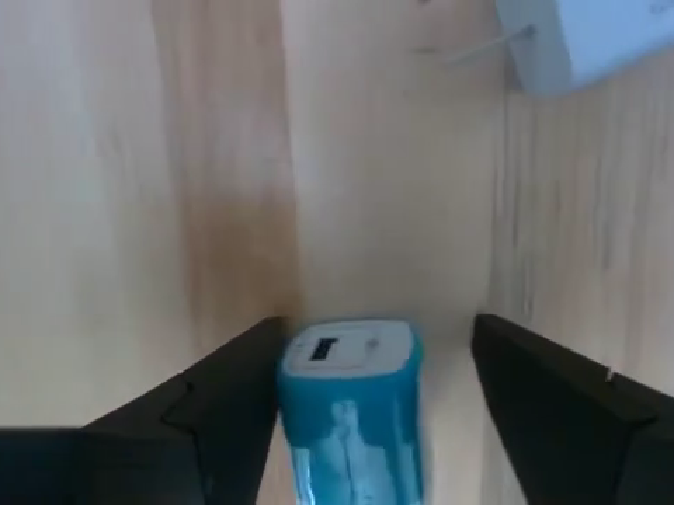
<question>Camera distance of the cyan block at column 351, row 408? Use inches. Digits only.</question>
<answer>3.1</answer>
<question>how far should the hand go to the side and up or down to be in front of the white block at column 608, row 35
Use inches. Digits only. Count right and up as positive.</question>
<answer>(1.2, 2.5)</answer>
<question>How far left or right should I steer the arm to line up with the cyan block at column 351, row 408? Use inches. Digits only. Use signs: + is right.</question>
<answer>-0.3</answer>
